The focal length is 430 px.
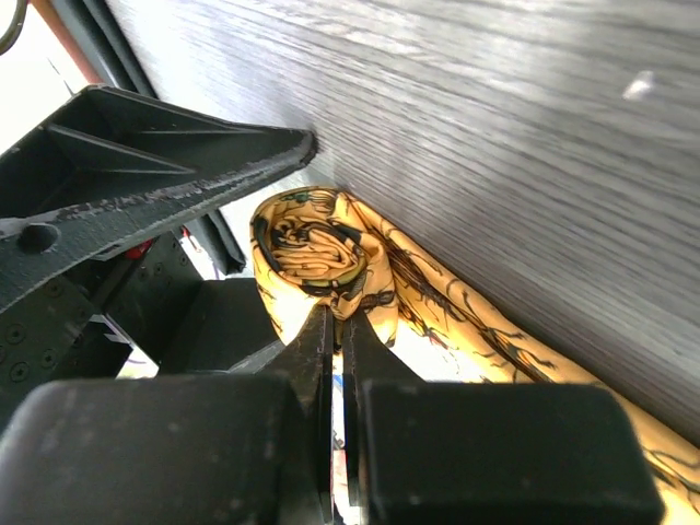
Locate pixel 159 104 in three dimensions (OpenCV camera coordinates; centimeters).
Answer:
(-6.7, -5.5, 14.8)

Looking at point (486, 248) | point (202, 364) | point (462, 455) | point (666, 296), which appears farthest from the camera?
point (202, 364)

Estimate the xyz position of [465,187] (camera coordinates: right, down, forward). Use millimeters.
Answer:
(26, -17, 98)

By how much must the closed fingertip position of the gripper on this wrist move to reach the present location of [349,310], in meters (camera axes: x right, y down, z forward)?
(0.002, -0.003, -0.018)

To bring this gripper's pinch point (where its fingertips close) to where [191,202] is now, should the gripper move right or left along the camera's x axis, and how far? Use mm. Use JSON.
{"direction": "left", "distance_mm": 45}

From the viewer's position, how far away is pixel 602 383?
0.331ft

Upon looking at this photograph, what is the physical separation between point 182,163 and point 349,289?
6.7 cm

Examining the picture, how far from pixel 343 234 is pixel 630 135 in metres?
0.093

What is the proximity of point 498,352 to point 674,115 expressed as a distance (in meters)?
0.074

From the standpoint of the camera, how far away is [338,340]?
0.405ft

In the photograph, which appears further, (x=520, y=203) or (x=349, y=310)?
(x=349, y=310)

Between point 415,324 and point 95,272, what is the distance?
0.127 metres

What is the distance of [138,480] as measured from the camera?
0.029 meters

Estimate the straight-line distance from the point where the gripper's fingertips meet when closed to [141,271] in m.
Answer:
0.092

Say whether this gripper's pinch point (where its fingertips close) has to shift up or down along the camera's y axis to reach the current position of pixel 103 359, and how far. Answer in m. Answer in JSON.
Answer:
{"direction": "down", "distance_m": 0.022}

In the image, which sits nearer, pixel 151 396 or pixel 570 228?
pixel 151 396

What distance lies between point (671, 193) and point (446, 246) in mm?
61

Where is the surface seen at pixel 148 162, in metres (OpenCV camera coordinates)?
(-0.065, -0.032, 0.136)

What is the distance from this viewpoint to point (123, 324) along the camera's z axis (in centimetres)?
17.2

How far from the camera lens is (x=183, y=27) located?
171mm

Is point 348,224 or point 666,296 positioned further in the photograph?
point 348,224

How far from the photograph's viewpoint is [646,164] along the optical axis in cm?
6.3

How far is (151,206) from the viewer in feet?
0.406

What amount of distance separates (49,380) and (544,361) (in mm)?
159

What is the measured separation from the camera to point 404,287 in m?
0.146

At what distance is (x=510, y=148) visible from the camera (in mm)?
80

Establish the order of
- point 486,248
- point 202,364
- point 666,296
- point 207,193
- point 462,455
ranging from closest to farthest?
point 462,455 → point 666,296 → point 486,248 → point 207,193 → point 202,364
